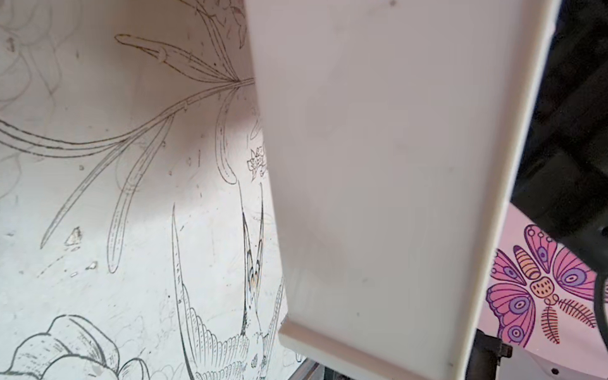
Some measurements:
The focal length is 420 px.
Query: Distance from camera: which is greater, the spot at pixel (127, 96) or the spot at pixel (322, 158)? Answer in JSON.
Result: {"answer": "spot at pixel (127, 96)"}
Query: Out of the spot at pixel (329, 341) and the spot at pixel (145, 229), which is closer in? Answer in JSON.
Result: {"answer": "spot at pixel (329, 341)"}
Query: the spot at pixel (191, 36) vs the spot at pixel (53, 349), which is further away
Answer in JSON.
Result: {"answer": "spot at pixel (191, 36)"}
